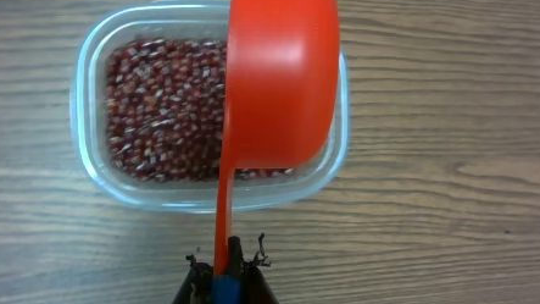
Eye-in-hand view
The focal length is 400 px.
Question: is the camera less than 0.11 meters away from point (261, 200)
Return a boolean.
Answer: False

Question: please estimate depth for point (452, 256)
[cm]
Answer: 35.8 centimeters.

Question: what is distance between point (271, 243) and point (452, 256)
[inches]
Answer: 6.5 inches.

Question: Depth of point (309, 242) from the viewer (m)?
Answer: 0.320 meters.

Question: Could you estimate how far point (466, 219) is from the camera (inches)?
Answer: 14.2 inches.

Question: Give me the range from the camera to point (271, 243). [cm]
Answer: 31.2 centimeters.

